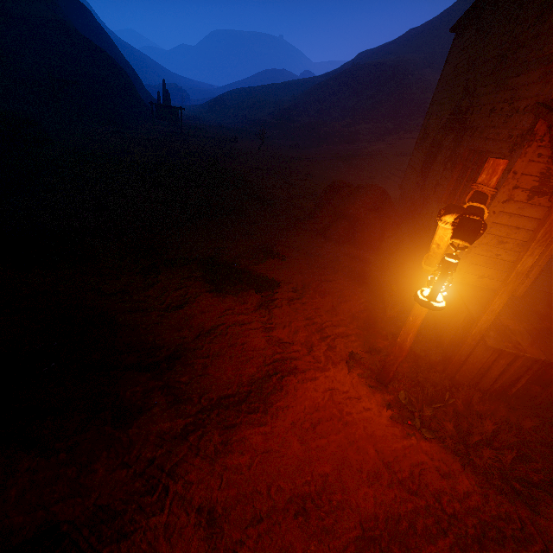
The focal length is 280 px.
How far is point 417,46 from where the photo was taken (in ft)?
133

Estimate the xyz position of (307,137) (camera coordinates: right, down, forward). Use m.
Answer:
(3.52, -15.93, 31.77)

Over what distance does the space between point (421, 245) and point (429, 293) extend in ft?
24.3

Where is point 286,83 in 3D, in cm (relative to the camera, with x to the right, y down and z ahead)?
(205, -3983, 5703)

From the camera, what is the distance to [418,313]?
3.66 meters

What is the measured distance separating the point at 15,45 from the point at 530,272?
113ft

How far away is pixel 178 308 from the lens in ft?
17.4

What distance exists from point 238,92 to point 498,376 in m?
68.8

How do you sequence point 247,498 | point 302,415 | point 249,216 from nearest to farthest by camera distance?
point 247,498, point 302,415, point 249,216

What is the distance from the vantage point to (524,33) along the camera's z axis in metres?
5.47

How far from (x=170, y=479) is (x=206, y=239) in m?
6.02

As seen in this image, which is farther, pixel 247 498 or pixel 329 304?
pixel 329 304

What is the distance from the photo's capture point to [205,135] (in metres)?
27.8

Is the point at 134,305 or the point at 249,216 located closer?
the point at 134,305

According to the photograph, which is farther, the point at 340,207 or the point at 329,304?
the point at 340,207

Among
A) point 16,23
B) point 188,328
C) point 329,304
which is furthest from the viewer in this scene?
point 16,23

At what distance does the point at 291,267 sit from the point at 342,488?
4953 mm

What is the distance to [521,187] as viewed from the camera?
4684 mm

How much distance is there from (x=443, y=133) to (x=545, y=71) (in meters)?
5.02

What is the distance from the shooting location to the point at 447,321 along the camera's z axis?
5383mm

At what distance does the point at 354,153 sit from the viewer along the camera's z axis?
2303cm

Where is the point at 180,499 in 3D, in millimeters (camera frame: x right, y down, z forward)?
(-984, 2281, 2824)

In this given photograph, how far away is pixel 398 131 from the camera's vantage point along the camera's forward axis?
26.0 meters
